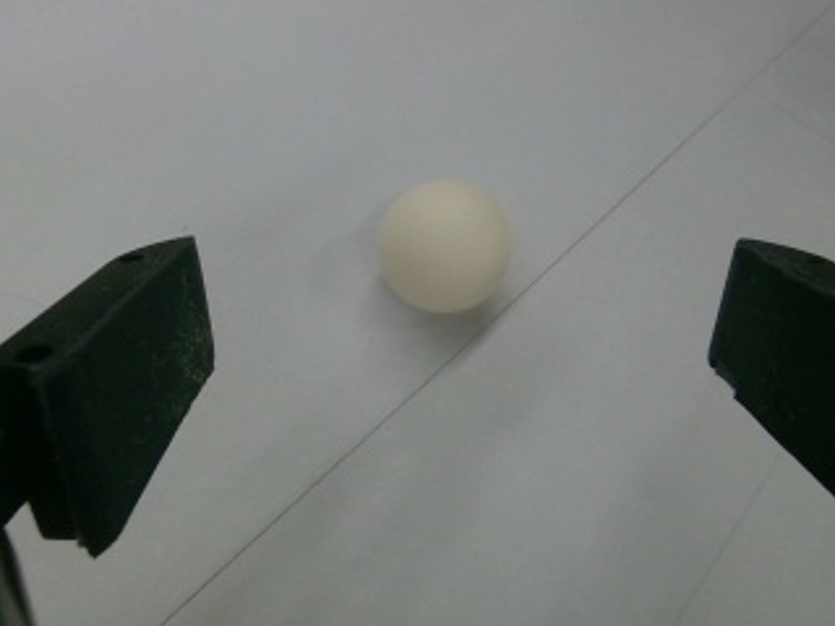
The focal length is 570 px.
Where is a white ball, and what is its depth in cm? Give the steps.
Pixel: (447, 228)
Opposite edges: (446, 181), (446, 311)
Span in the image = 311 - 181 = 130 px
True span ≈ 3.7 cm
Distance from the camera = focal length · true span / span in the image = 570 · 3.7 / 130 = 16.2 cm
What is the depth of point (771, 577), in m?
0.154
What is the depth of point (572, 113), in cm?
23.6
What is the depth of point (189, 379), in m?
0.088
